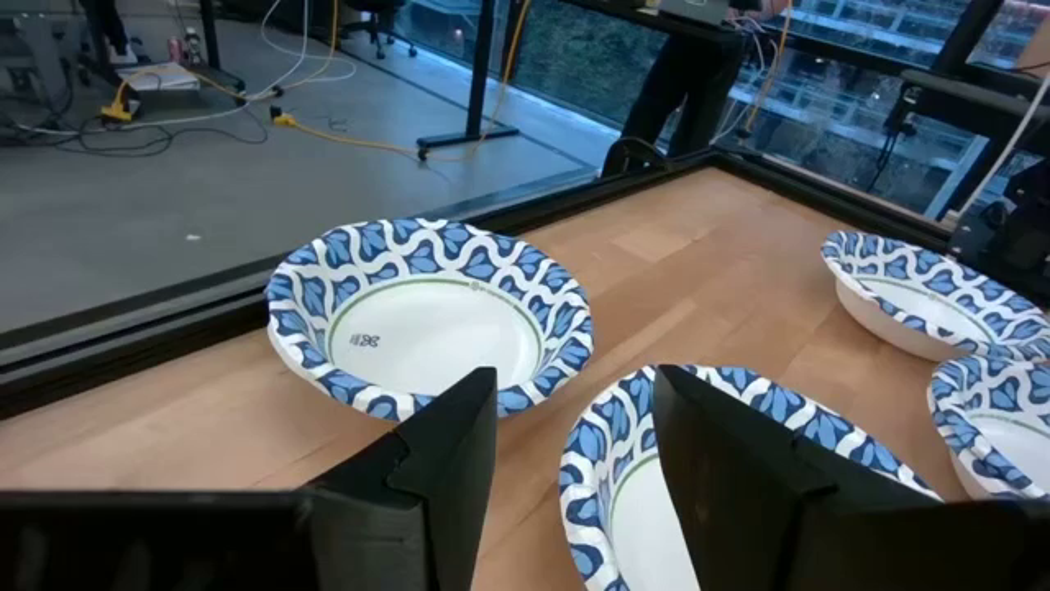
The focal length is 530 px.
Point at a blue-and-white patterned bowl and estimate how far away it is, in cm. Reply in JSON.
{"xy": [435, 278], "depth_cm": 36.7}
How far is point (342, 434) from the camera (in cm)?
26.0
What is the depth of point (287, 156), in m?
2.39
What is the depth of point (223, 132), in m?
2.48
